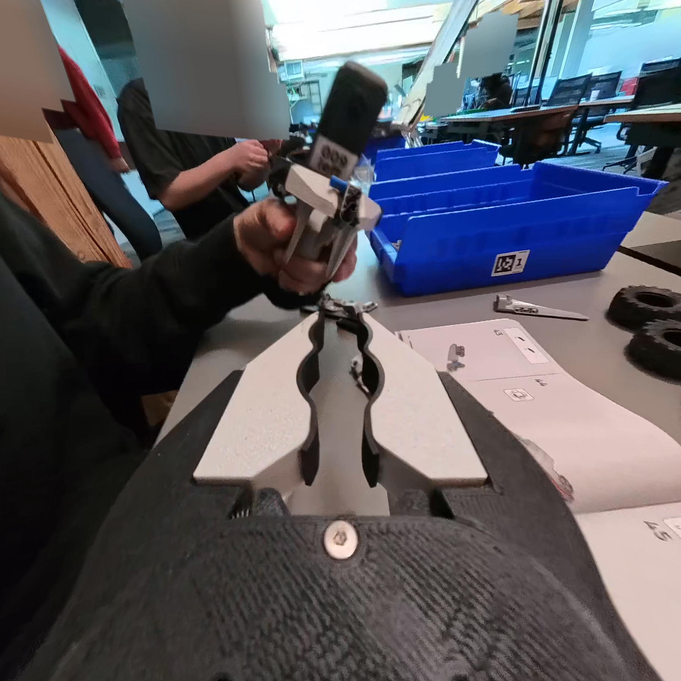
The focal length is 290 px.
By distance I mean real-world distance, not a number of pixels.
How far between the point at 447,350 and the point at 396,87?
6.16 meters

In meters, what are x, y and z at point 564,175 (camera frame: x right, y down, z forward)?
(0.327, -0.240, 0.417)

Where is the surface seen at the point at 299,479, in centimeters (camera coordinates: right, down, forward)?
(-1.1, 3.6, 7.5)

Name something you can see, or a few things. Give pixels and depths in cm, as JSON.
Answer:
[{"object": "grey table", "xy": [424, 305], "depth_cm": 35.1}, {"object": "small grey lego assembly", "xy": [346, 307], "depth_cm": 34.7}, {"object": "blue pin", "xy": [338, 182], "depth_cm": 14.0}]

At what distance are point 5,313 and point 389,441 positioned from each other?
0.27 m

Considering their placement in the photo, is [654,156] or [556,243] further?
[654,156]

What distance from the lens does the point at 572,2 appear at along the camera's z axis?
4.28m

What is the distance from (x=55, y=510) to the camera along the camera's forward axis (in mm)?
192

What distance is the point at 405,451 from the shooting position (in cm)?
6.9

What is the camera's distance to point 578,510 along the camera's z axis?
159 millimetres

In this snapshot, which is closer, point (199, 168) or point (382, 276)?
point (382, 276)

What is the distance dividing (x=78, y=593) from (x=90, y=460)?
0.813 feet

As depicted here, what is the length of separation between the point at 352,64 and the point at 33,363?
31.4 centimetres

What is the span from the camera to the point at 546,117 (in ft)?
8.40

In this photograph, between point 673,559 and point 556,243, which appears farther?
point 556,243

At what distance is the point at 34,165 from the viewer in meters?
0.51

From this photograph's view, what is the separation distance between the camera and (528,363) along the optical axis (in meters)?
0.26

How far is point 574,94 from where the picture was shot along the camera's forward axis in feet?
9.82
